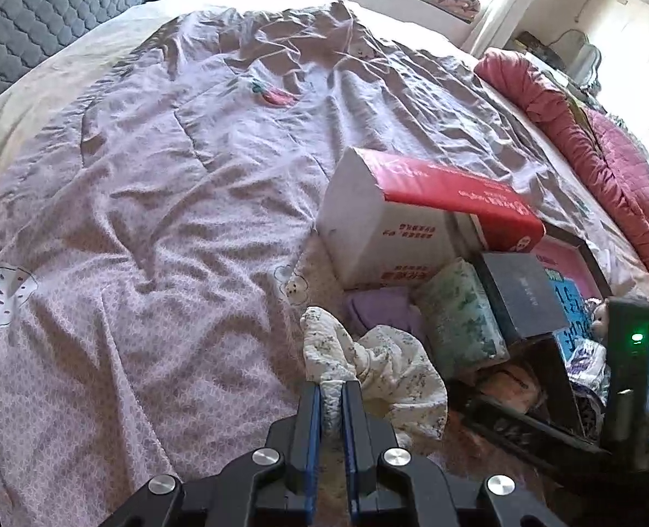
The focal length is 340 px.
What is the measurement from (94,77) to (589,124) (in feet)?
4.881

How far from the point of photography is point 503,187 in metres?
0.273

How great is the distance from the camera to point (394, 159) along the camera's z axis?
0.228m

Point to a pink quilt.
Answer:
(610, 152)

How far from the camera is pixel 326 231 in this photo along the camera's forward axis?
10.29 inches

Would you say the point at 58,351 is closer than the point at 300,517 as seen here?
No

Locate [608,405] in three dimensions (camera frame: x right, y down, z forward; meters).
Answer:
(0.135, 0.062, 0.105)

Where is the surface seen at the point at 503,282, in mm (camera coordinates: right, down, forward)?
(131, 11, 220)

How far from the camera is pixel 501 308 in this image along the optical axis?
0.209m

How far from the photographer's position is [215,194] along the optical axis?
9.89 inches

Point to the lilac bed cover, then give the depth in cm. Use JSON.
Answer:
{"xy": [145, 196], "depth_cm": 23.1}

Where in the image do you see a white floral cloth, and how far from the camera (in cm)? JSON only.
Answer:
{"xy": [391, 366], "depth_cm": 13.7}

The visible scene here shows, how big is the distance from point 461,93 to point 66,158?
0.785 meters

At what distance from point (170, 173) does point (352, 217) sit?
156 millimetres

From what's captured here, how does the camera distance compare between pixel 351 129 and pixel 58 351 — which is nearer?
pixel 58 351

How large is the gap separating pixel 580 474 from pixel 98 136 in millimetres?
413

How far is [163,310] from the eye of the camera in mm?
177

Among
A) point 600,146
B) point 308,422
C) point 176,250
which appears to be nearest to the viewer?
point 308,422

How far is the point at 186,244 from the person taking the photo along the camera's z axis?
0.218 meters

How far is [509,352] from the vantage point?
0.215 m
